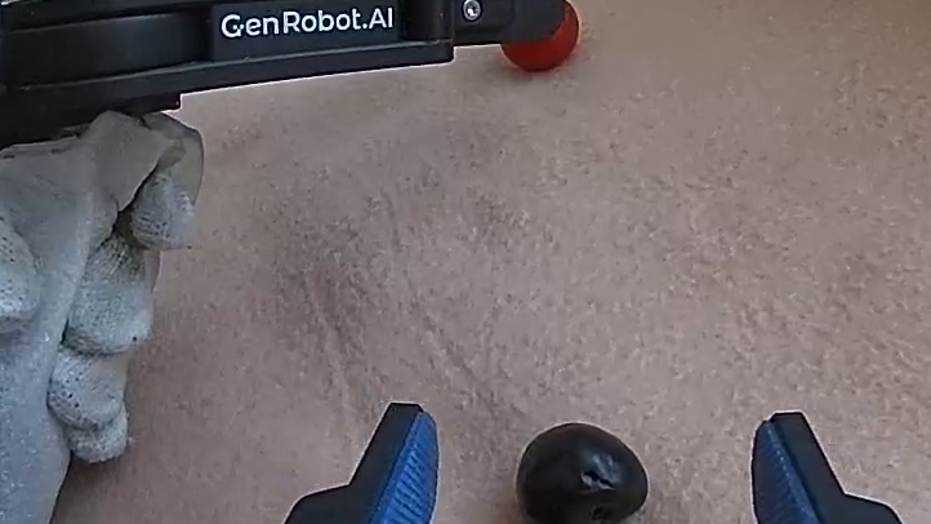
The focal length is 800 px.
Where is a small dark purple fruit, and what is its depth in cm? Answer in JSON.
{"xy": [582, 482], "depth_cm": 13.7}
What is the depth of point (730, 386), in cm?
16.1
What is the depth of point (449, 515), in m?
0.154
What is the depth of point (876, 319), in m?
0.163
